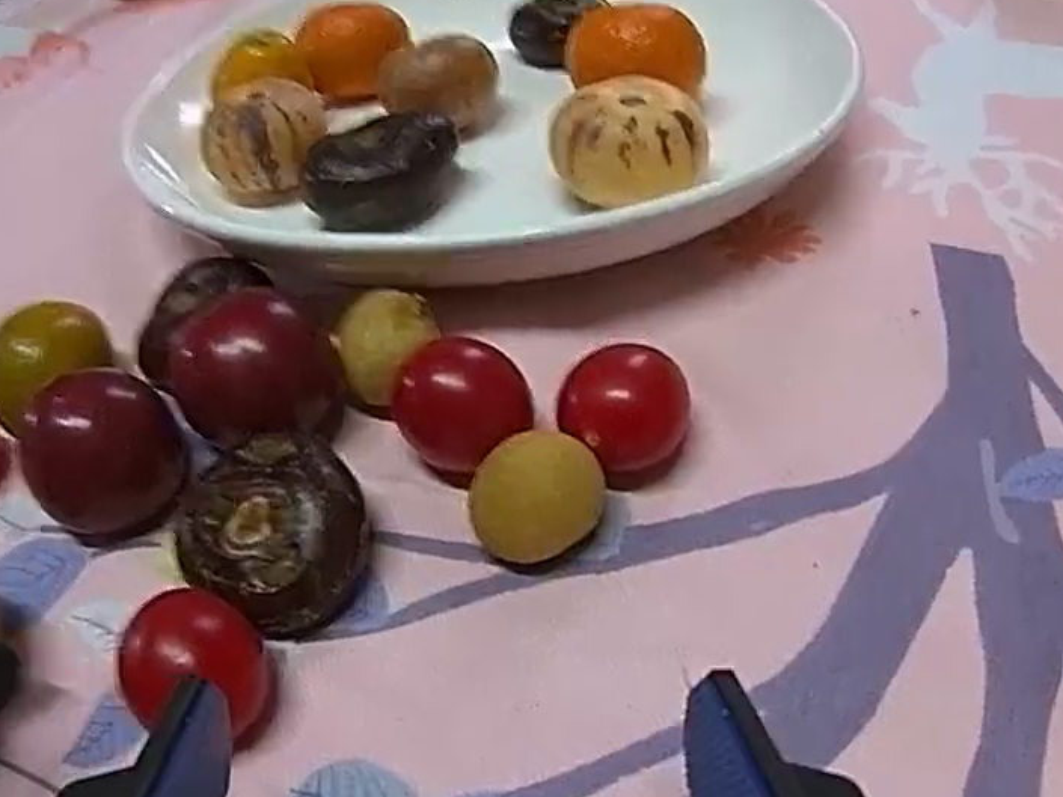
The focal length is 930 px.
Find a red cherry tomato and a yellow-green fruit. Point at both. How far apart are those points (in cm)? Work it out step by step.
Red cherry tomato: at (621, 401), depth: about 19.2 cm
Yellow-green fruit: at (537, 496), depth: about 18.2 cm
Difference in the image plane: about 2.7 cm
Depth difference = 19.2 - 18.2 = 1.0 cm
Total distance = sqrt(difference in the image plane^2 + depth difference^2) = sqrt(2.7^2 + 1.0^2) = 2.9 cm
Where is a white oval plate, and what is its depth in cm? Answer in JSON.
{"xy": [780, 95], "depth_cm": 28.9}
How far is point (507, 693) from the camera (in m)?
0.173
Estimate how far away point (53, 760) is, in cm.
17.4
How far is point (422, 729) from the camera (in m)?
0.170
